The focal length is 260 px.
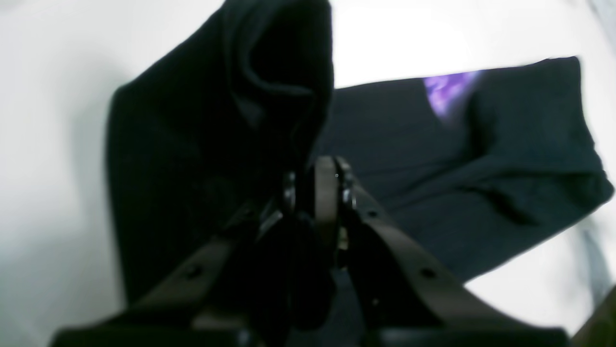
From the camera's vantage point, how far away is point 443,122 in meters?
0.27

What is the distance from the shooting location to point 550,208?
11.35 inches

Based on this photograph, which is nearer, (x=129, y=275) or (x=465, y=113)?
(x=129, y=275)

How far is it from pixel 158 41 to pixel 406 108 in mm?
218

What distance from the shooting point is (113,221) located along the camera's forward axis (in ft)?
0.51

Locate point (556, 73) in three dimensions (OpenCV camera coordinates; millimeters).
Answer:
(323, -136, 342)

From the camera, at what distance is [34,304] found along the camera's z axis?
0.14 m

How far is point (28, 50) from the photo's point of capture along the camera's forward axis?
162 millimetres

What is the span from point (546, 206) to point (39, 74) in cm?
46.1

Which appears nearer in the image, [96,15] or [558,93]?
[96,15]

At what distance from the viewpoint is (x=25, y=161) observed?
149 mm

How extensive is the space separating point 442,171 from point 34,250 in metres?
0.30

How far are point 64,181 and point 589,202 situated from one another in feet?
1.65

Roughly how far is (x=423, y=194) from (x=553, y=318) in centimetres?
19.9

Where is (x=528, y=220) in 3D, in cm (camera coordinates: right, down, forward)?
(22.4, 4.6, 27.0)

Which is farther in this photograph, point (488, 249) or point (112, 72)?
point (488, 249)

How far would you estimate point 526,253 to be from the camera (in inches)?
10.81

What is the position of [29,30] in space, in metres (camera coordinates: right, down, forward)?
(-0.185, -0.095, 0.165)

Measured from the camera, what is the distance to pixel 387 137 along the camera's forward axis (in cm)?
24.2

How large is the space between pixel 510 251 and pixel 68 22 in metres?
0.42

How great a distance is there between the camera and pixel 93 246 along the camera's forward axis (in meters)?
0.15
